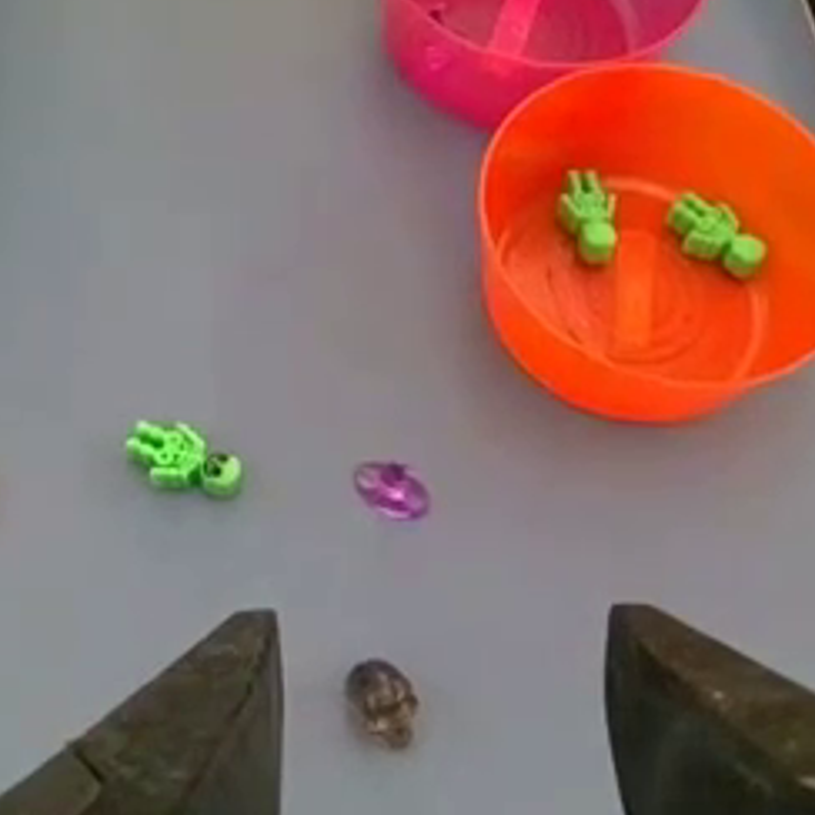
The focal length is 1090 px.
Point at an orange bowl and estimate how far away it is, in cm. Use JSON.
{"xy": [669, 238], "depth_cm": 37.2}
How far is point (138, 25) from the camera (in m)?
0.397
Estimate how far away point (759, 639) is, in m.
0.322
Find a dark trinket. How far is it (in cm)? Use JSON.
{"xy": [382, 699], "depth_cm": 29.4}
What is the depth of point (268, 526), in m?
0.324
